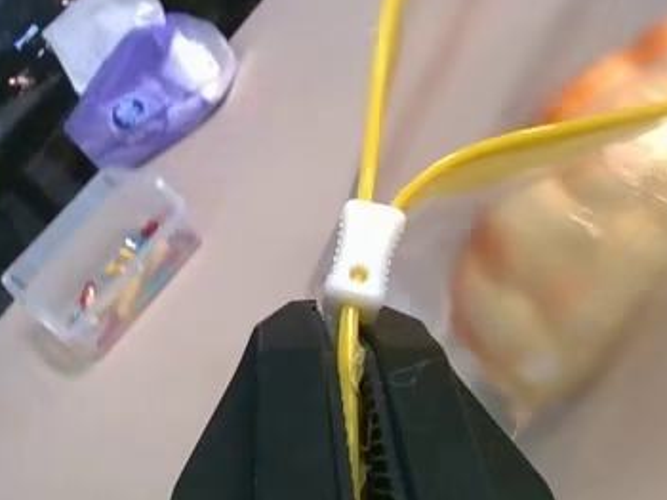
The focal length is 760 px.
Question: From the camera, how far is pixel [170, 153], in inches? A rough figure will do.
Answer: 21 inches.

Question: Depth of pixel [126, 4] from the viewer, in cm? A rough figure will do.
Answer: 55 centimetres.

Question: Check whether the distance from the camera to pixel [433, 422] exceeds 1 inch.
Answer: Yes.

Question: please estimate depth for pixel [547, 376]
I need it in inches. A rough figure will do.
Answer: 6 inches.

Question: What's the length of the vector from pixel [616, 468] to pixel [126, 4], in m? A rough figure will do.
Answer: 0.50 metres.

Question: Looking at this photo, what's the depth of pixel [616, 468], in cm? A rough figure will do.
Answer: 17 centimetres.

